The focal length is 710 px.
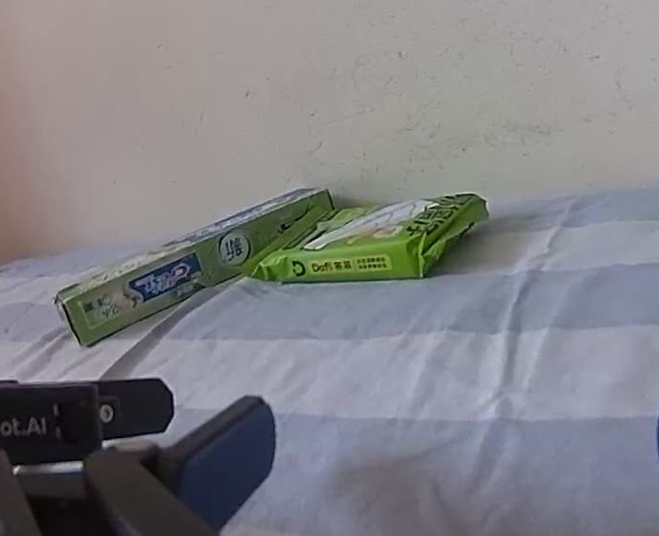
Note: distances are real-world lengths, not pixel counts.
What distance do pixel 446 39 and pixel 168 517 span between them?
0.41m

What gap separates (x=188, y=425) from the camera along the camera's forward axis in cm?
28.0

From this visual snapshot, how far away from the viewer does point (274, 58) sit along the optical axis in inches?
19.32

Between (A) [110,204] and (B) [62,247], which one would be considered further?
(B) [62,247]

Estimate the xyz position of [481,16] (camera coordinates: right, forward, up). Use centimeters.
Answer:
(9.1, 41.5, 15.7)

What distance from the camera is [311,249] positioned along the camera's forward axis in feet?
1.31

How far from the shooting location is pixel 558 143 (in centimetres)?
43.1

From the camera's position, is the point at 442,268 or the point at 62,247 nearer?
the point at 442,268

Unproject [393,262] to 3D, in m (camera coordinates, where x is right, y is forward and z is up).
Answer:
(0.034, 0.373, 0.003)

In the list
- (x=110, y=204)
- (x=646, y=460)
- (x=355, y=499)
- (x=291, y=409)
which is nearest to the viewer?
(x=646, y=460)

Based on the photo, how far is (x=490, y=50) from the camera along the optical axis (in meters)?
0.42

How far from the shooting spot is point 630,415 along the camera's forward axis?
8.32 inches

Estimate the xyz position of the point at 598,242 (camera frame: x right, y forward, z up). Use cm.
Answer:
(13.9, 34.8, 1.3)

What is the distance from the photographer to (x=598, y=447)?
0.20 m

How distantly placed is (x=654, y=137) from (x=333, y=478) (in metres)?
0.30

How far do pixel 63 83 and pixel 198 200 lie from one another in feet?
0.56

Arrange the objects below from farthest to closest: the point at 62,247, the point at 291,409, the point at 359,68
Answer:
the point at 62,247
the point at 359,68
the point at 291,409

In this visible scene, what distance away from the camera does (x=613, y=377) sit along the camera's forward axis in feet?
0.77

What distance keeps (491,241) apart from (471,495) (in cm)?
21.1

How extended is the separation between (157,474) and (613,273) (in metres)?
0.26

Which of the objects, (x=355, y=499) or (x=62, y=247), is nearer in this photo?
(x=355, y=499)

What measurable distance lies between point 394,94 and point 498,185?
0.09m

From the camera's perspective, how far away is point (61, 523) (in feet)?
0.29
